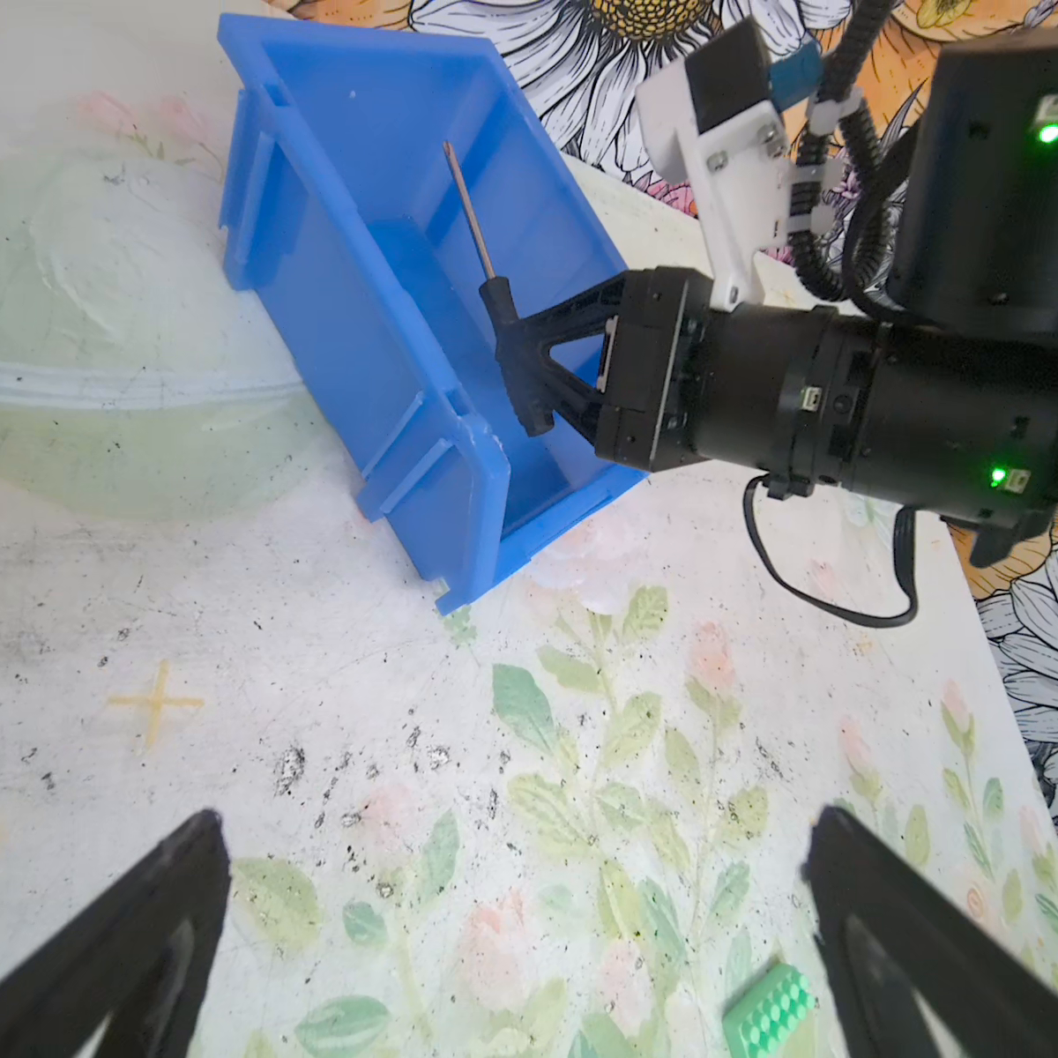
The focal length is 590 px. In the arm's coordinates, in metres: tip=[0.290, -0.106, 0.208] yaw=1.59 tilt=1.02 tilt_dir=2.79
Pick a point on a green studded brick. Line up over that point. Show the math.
Green studded brick: at (775, 1004)
Where the gripper would land: (276, 836)
Error right in the picture: about 0.274 m
Error up in the picture: about -0.082 m
Picture right, in the arm's axes = (cos(yaw), sin(yaw)) = (cos(1.59), sin(1.59)) = (-0.019, 1.000)
Picture up, in the arm's axes = (-sin(yaw), cos(yaw)) = (-1.000, -0.019)
Move = error right * picture right + error up * picture up = 0.274 * (-0.019, 1.000) + (-0.082) * (-1.000, -0.019) = (0.077, 0.276) m
New position = tip + move = (0.290, -0.106) + (0.077, 0.276) = (0.367, 0.170) m
Distance to move = sqrt(0.077^2 + 0.276^2) = 0.287 m
Lined up already (within 0.02 m)? 0.287 >= 0.02, so no
